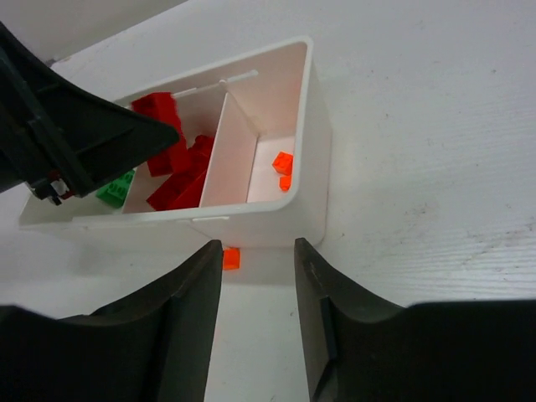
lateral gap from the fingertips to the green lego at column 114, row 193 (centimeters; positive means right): -17
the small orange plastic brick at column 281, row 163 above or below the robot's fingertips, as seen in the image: above
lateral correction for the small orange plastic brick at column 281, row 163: right
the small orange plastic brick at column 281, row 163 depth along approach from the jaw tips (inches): 5
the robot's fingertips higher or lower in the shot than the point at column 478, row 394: higher
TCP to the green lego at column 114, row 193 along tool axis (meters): 0.16
